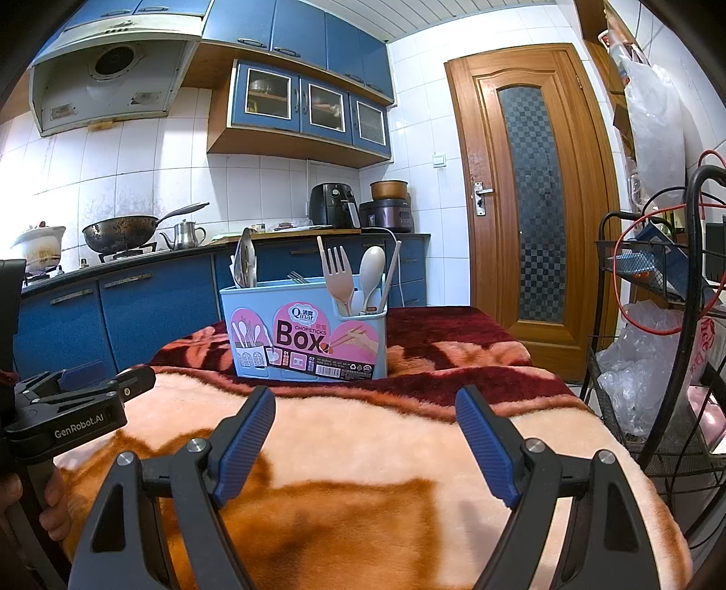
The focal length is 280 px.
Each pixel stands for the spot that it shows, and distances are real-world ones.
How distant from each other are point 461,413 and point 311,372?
0.212 meters

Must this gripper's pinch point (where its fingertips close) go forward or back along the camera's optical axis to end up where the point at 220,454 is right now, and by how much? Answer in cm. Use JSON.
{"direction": "back", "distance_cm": 6.2}

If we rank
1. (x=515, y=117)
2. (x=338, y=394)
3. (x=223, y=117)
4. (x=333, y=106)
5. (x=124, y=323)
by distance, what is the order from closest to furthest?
(x=338, y=394), (x=124, y=323), (x=223, y=117), (x=515, y=117), (x=333, y=106)

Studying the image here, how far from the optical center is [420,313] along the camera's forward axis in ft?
1.767

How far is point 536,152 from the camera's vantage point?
1019mm

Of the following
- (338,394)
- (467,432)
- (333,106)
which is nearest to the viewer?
(467,432)

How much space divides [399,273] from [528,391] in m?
1.270

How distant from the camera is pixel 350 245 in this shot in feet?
3.855

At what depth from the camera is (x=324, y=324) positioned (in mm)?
280

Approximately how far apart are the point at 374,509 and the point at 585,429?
0.171 meters

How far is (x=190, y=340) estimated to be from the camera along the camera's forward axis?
45.0 centimetres

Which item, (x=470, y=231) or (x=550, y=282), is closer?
(x=550, y=282)

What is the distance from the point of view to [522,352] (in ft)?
1.049

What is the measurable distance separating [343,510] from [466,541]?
0.069m

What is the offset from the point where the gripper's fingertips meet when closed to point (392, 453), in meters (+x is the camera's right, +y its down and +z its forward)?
(0.019, 0.059, 0.047)

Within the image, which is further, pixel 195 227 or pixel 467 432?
pixel 195 227

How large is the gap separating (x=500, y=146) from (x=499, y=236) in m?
0.485

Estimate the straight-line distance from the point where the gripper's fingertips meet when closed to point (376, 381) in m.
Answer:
0.156

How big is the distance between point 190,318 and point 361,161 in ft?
4.828

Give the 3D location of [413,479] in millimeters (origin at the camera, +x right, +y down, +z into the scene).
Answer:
(31, 101, 148)

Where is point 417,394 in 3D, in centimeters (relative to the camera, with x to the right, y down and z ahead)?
(5.0, 7.4, 24.9)

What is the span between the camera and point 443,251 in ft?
5.165

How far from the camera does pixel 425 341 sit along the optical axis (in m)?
0.382

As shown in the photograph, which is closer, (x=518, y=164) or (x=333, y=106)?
(x=518, y=164)

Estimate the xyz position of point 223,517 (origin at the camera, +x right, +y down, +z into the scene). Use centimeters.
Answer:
(-8.2, 11.9, 11.6)

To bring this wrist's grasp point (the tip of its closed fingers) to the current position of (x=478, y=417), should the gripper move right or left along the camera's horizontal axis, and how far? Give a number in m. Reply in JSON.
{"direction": "right", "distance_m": 0.040}

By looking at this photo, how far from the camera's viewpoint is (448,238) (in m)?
1.530
